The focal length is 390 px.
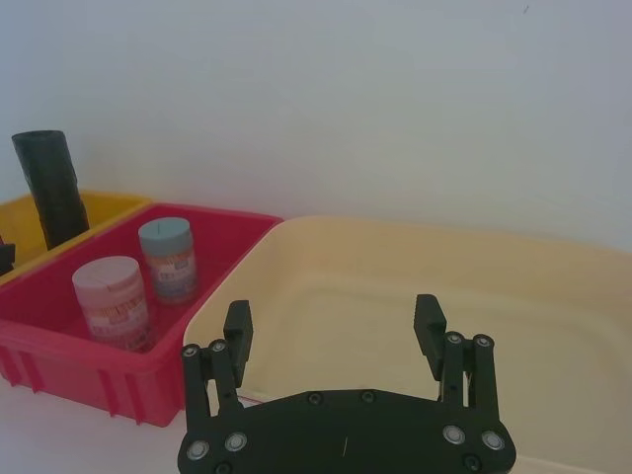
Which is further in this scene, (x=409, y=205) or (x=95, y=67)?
(x=95, y=67)

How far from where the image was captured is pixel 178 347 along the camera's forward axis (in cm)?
25.5

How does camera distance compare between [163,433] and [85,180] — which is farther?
[85,180]

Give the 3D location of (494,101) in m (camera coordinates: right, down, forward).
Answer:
(0.161, -0.124, 0.351)

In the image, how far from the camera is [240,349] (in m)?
0.15

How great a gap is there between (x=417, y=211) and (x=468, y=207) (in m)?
0.05

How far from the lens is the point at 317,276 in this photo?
0.44 m

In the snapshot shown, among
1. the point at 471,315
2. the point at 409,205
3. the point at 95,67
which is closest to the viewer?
the point at 471,315

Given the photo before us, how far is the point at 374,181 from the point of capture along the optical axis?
417 millimetres

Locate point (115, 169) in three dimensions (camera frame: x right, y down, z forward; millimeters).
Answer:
(-278, -93, 529)

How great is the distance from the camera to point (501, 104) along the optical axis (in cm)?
35.0

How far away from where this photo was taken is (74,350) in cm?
24.8

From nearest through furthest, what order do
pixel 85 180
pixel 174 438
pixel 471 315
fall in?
pixel 174 438, pixel 471 315, pixel 85 180

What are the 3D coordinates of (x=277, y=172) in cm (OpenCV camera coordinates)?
(-4.6, -7.5, 45.1)

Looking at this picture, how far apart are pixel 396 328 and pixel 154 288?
24.5cm

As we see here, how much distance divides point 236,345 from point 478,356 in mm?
92

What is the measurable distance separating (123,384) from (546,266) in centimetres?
36.4

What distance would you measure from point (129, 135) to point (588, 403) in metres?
0.55

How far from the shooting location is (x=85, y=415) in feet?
0.93

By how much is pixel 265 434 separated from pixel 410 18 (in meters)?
0.36

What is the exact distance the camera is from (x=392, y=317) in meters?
0.38

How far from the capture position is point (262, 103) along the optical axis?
42.2 centimetres
